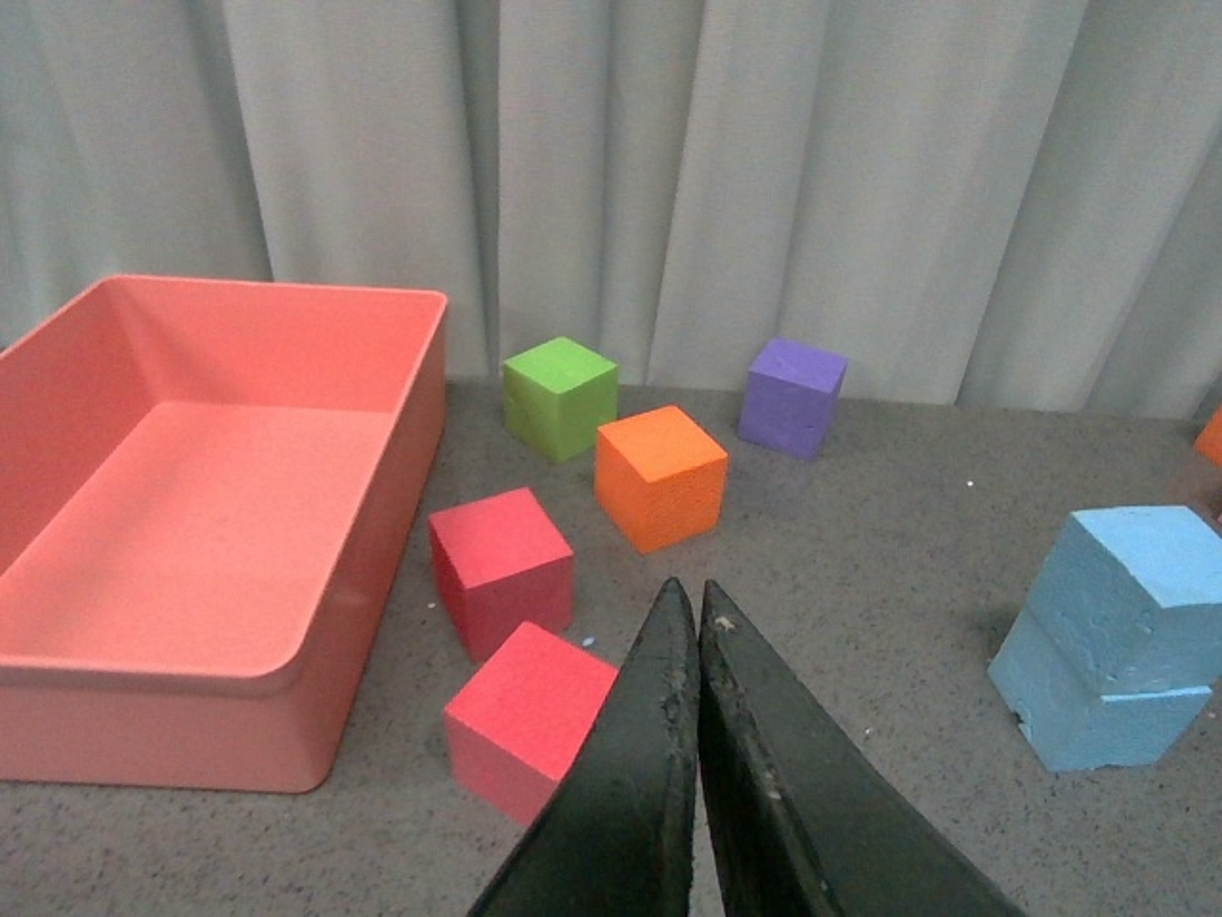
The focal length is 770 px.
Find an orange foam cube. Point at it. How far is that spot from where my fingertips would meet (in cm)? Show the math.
Where the fingertips would meet: at (687, 608), depth ≈ 10.2 cm
Orange foam cube: at (659, 469), depth ≈ 46.0 cm
Forward = object depth - fingertip depth = 46.0 - 10.2 = 35.8 cm
Right of the fingertips ≈ 2.0 cm
Down from the fingertips ≈ -1.9 cm
Distance = sqrt(forward^2 + right^2 + down^2) = sqrt(35.8^2 + 2.0^2 + (-1.9)^2) = 35.9 cm
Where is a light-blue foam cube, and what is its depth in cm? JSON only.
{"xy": [1079, 726], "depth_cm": 35.4}
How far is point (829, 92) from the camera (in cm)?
52.7
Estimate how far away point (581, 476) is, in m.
0.545
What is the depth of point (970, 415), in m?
0.642
